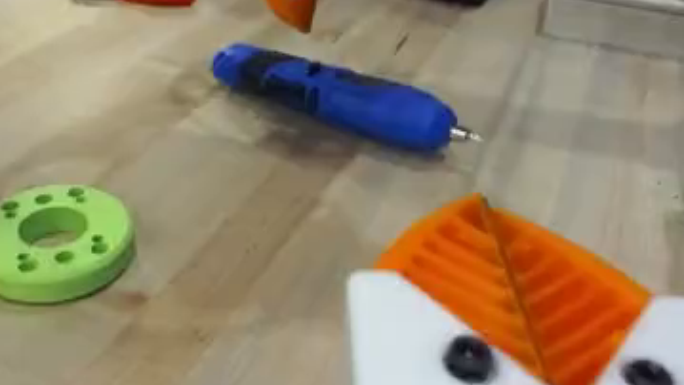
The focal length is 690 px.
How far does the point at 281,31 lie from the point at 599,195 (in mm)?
350

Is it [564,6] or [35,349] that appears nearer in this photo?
[35,349]

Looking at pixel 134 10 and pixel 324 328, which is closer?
pixel 324 328

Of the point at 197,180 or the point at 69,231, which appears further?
the point at 197,180

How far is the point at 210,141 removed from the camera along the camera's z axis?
1.698ft

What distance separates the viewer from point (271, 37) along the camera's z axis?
2.230ft

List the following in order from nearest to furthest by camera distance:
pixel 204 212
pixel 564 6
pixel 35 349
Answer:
pixel 35 349
pixel 204 212
pixel 564 6

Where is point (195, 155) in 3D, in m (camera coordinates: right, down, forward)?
(-0.107, -0.027, 0.502)

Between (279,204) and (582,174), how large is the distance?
0.757 ft

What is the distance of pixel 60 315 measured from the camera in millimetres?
367

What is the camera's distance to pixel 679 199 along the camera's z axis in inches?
20.14

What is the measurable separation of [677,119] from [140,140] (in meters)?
0.45

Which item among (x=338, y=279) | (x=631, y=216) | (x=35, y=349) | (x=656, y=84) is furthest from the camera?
(x=656, y=84)

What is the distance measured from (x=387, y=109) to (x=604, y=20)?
1.099 ft

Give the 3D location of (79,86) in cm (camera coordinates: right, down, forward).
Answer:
(-21.8, -8.8, 56.8)

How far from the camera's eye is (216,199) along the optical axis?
46.2 centimetres

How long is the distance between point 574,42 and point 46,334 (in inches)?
23.14

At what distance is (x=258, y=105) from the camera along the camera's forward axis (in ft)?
1.87

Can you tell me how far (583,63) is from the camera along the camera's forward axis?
690 millimetres

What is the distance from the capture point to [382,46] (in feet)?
2.25

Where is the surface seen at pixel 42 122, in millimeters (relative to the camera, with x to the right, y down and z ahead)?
(-228, -53, 520)

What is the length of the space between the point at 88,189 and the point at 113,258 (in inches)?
2.57

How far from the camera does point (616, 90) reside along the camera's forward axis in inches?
25.52
